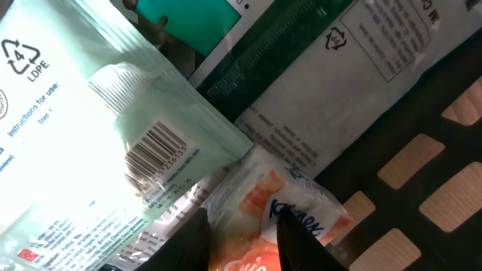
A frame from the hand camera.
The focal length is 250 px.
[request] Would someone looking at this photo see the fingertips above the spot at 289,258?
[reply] Yes.
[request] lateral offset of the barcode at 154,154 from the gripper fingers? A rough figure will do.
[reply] That's 3cm to the left.
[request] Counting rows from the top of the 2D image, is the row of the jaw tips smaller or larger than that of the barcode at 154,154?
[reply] The row number is larger for the jaw tips.
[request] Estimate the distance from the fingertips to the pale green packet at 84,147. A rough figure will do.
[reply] About 6cm straight-line.
